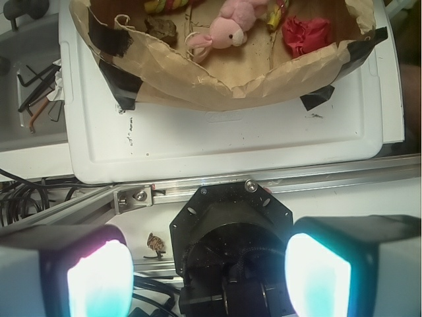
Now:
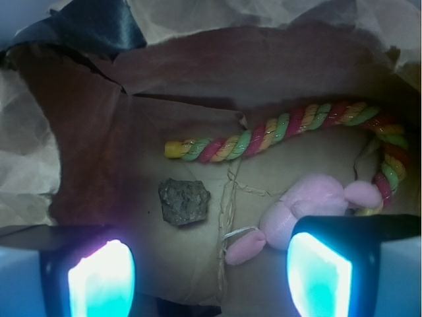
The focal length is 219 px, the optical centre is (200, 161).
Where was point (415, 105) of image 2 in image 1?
out of view
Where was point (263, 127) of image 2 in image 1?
out of view
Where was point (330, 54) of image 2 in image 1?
out of view
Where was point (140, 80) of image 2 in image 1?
out of view
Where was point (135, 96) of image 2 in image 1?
out of view
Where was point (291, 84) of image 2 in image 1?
out of view
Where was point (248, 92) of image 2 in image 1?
out of view
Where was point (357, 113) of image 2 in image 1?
out of view
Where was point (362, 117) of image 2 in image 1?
out of view
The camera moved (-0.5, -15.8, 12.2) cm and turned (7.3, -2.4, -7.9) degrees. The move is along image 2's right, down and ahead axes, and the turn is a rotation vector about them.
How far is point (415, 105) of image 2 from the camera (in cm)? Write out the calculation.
Match in image 1: out of view, so can't triangulate
Estimated depth ~ 13.4 cm
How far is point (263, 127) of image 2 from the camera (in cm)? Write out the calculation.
Match in image 1: out of view, so can't triangulate
Estimated depth ~ 15.3 cm
